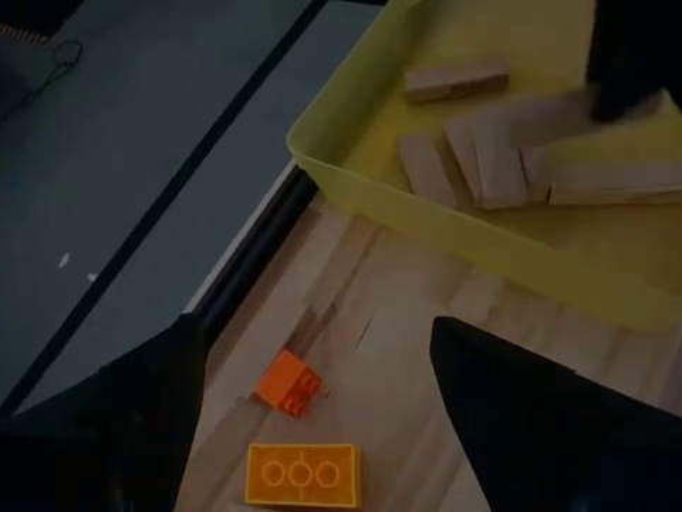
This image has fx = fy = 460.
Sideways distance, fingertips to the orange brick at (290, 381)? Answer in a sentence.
To be in line with the orange brick at (290, 381), the fingertips should slide 0.3 inches to the left.
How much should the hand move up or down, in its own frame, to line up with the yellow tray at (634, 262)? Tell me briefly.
It's 1.5 inches down in the gripper's frame.
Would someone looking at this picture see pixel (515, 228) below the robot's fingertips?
No.
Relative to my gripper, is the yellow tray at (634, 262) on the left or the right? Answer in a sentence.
Relative to the gripper, the yellow tray at (634, 262) is on the right.
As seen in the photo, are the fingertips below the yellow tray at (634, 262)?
Yes.
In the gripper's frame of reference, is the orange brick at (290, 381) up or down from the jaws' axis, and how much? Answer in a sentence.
The up/down move of the end effector in its own frame that lines it up with the orange brick at (290, 381) is 4.3 inches down.
